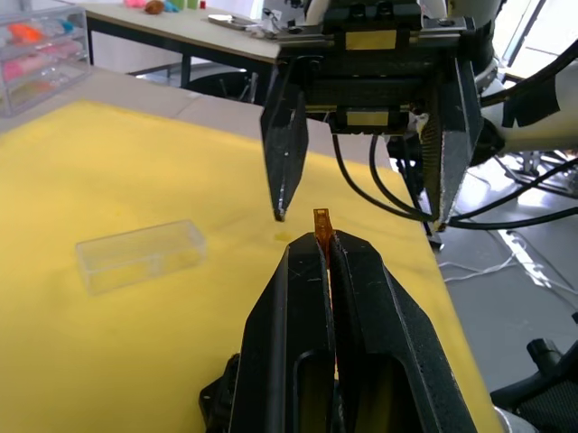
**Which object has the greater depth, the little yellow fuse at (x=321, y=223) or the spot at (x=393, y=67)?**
The spot at (x=393, y=67)

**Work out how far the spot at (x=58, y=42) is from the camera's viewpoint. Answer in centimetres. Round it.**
59cm

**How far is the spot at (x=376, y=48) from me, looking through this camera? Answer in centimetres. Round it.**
14cm

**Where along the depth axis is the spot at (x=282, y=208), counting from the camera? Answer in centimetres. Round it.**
13cm

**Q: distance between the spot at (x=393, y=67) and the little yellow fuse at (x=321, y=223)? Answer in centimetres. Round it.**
9cm

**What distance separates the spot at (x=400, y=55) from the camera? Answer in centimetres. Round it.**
14cm

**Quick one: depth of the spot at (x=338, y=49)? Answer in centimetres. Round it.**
15cm

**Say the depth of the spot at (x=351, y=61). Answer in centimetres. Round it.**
15cm

